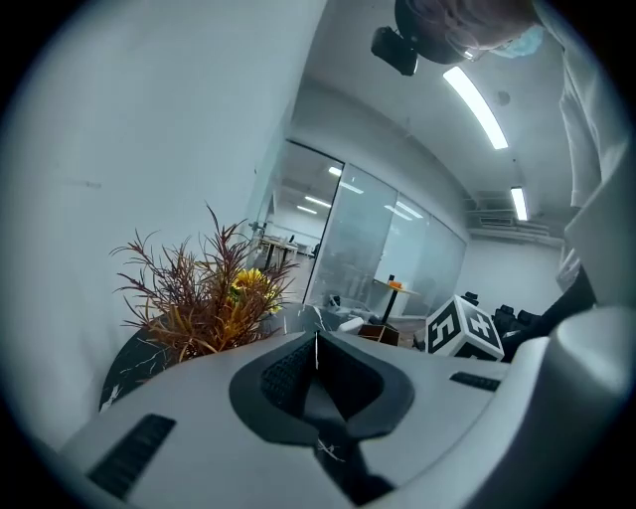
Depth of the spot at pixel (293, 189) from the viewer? Close to 2.09 metres.
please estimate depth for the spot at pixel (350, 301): Looks like 2.47 metres.
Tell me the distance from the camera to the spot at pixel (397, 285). 2.15 metres from the camera.
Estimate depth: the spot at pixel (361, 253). I'd say 2.39 metres.
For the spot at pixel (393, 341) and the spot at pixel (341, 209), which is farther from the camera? Looks like the spot at pixel (341, 209).
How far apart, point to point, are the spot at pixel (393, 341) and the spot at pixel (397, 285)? Approximately 2.05 metres.
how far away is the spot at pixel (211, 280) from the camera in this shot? The depth is 0.15 metres.
